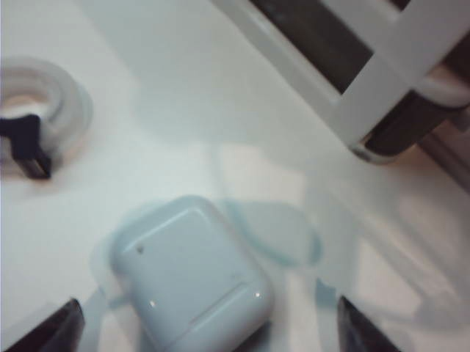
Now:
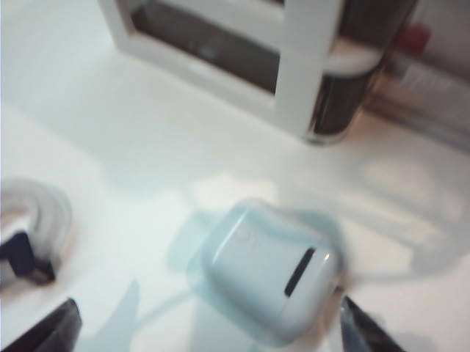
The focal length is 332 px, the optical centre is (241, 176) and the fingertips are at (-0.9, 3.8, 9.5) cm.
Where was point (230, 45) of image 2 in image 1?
[316, 24]
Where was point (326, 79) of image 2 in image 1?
[409, 98]
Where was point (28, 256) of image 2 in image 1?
[32, 143]
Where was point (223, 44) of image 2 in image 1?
[307, 20]
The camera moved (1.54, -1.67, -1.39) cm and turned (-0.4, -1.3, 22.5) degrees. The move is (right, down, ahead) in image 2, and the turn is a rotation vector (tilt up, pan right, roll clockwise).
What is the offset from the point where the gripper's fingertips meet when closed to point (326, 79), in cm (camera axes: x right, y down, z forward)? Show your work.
Match in image 1: (409, 98)
Lens distortion: small
Corrected for the turn = (409, 98) rotated by (0.4, 1.3, -22.5) degrees = (375, 34)
Parallax in x = 375 - 326 = 49 px
Pixels from centre = 375 - 241 = 134 px
Depth = (focal length * move right - pixels from centre * move ahead) / parallax = (332 * 1.54 - 134 * (-1.39)) / 49 = (511.28 - (-186.26)) / 49 = 697.54 / 49 = 14.2 cm
Right of the camera = (x - centre x) * depth / focal length = (326 - 241) * 14.2 / 332 = 3.6 cm
Down from the camera = (y - centre y) * depth / focal length = (79 - 176) * 14.2 / 332 = -4.1 cm
Offset = (right, down, depth) - fingertips = (3.6, -4.1, 14.2) - (-0.9, 3.8, 9.5) = (4.5, -7.9, 4.7) cm
Would the fingertips close on that exact spot? no
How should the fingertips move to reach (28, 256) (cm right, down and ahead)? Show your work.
Match in image 1: (32, 143)
Lens distortion: small
Corrected for the turn = (32, 143) rotated by (0.4, 1.3, -22.5) degrees = (45, 221)
Parallax in y = 221 - 256 = -35 px
Pixels from centre = 221 - 176 = 45 px
Depth = (focal length * move down - pixels from centre * move ahead) / parallax = (332 * (-1.67) - 45 * (-1.39)) / (-35) = (-554.44 - (-62.55)) / (-35) = -491.89 / (-35) = 14.1 cm
Right of the camera = (x - centre x) * depth / focal length = (28 - 241) * 14.1 / 332 = -9.0 cm
Down from the camera = (y - centre y) * depth / focal length = (256 - 176) * 14.1 / 332 = 3.4 cm
Offset = (right, down, depth) - fingertips = (-9.0, 3.4, 14.1) - (-0.9, 3.8, 9.5) = (-8.1, -0.4, 4.6) cm
Would the fingertips close on that exact spot? no
